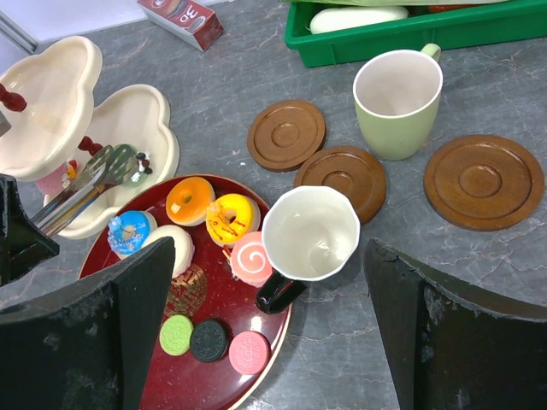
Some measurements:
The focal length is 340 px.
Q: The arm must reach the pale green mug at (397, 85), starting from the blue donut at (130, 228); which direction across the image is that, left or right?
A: right
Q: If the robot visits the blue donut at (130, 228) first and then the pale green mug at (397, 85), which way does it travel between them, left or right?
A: right
